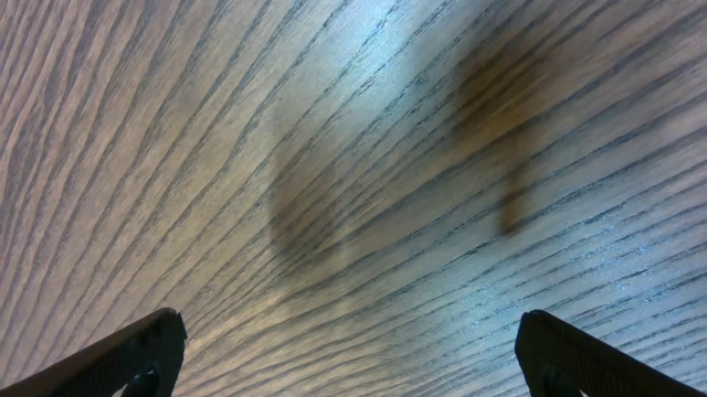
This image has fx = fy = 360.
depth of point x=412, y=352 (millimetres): 144
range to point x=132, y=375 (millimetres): 74
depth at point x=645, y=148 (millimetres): 97
